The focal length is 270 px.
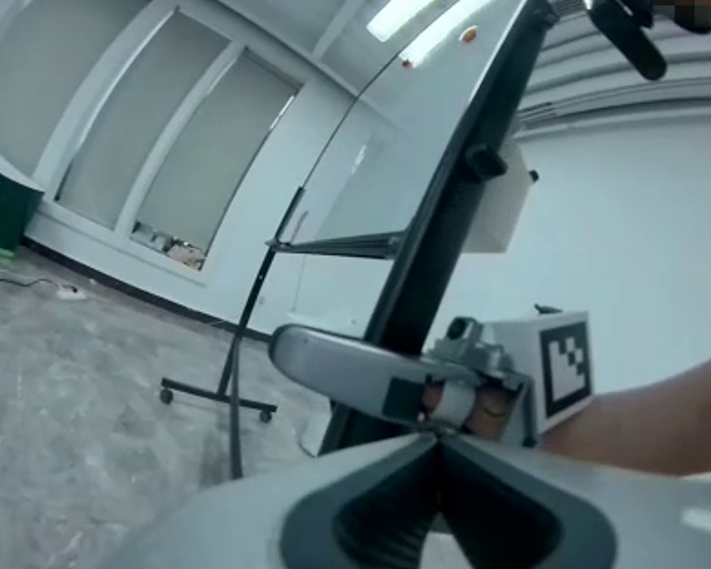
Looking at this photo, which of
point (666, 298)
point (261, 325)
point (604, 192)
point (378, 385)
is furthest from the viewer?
point (261, 325)

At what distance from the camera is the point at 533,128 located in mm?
1571

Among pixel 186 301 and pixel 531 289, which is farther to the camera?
pixel 186 301

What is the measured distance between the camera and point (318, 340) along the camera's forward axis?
0.399ft

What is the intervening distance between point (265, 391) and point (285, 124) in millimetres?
2280

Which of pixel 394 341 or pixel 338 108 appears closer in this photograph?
pixel 394 341

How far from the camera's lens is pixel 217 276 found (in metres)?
2.36

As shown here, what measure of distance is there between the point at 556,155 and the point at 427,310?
1979mm

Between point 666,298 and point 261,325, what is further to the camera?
point 261,325

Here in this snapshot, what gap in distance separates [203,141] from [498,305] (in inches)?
105.78

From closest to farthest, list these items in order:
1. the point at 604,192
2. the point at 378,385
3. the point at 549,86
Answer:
the point at 378,385
the point at 604,192
the point at 549,86

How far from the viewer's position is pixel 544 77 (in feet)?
3.74

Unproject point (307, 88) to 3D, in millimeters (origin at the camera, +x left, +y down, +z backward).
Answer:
(555, -1913, -2475)

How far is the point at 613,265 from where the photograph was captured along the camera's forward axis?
92.1 cm

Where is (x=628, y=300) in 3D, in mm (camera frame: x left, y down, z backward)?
(-1167, 51, -818)

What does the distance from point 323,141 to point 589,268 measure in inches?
100.60

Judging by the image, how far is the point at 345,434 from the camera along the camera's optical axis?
0.14m

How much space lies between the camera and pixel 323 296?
2.75 meters

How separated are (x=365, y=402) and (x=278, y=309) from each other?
2.61 metres

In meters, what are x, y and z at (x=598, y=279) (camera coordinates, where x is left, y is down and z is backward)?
(-1.126, -0.040, -0.964)

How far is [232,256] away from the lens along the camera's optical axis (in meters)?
2.41

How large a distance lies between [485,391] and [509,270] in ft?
5.10

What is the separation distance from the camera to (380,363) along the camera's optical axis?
11.7 cm
